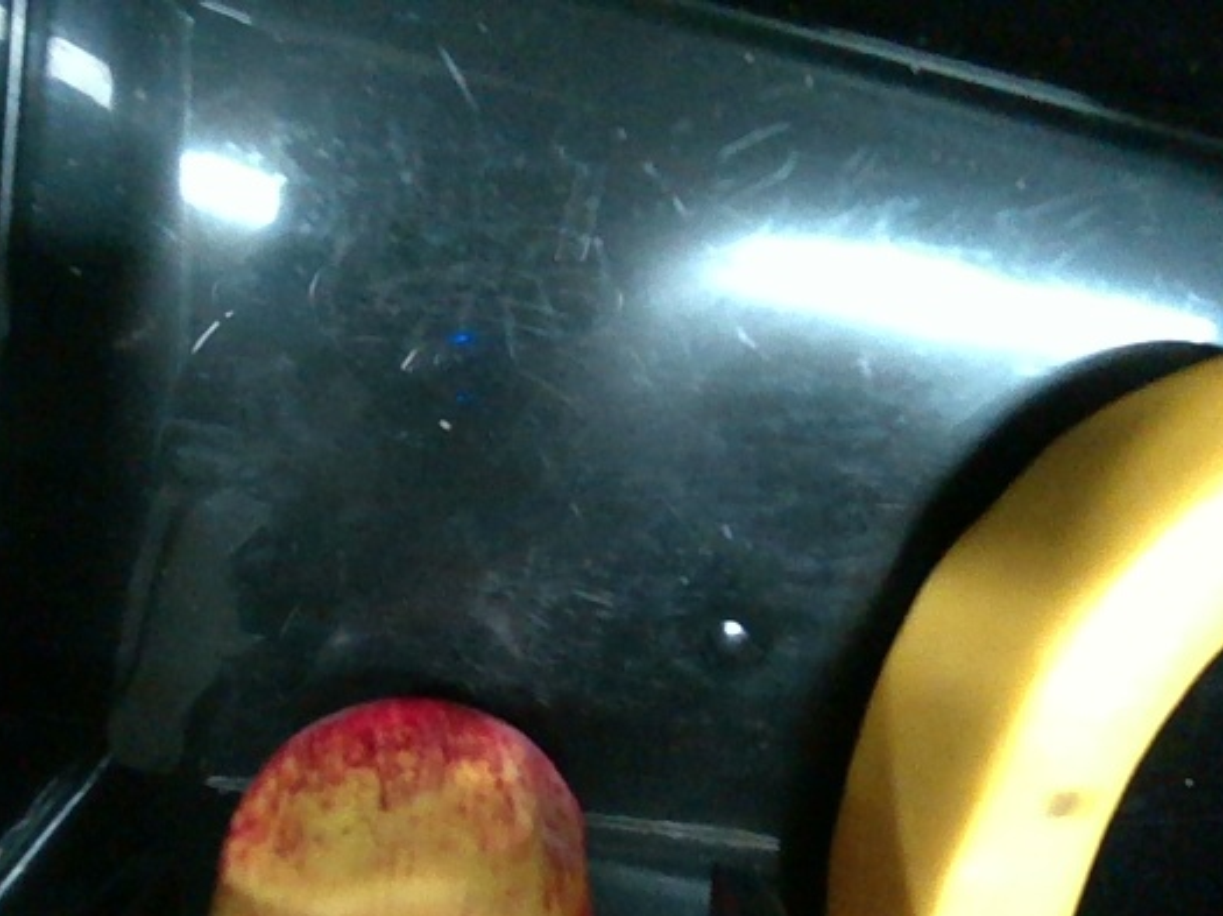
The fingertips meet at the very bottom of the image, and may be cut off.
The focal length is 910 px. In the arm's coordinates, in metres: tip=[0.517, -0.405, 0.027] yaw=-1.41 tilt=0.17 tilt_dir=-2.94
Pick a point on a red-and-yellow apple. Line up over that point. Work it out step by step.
Red-and-yellow apple: at (394, 912)
Going straight down, the gripper lands at: (444, 910)
Offset right in the picture ≈ -0.004 m
Offset up in the picture ≈ 0.024 m
Picture right, in the arm's axes = (cos(yaw), sin(yaw)) = (cos(-1.41), sin(-1.41)) = (0.160, -0.987)
Picture up, in the arm's axes = (-sin(yaw), cos(yaw)) = (0.987, 0.160)
Move = offset right × picture right + offset up × picture up = -0.004 × (0.160, -0.987) + 0.024 × (0.987, 0.160) = (0.023, 0.008) m
Target = tip + move = (0.517, -0.405) + (0.023, 0.008) = (0.540, -0.397) m
Distance to move = √(0.023² + 0.008²) = 0.024 m
Lined up before moving (within 0.02 m)? 0.024 ≥ 0.02, so no
